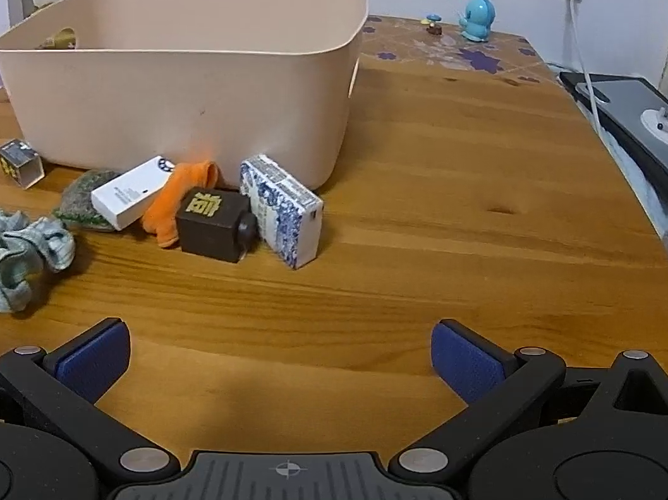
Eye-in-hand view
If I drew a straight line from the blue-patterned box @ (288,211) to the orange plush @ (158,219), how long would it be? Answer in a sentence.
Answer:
That's roughly 86 mm.
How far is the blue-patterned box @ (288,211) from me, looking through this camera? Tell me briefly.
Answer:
Estimated at 269 mm.
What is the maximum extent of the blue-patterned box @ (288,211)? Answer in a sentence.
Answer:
My estimate is 69 mm.
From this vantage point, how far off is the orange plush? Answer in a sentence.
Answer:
Its depth is about 292 mm.
